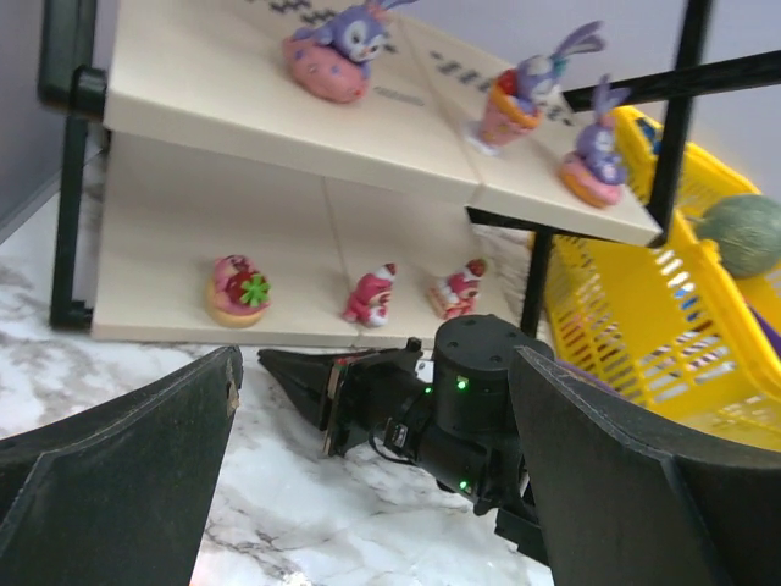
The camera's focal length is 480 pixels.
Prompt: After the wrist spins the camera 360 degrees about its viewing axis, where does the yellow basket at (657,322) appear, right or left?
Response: Right

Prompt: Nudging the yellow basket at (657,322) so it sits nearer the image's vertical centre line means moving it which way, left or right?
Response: Left

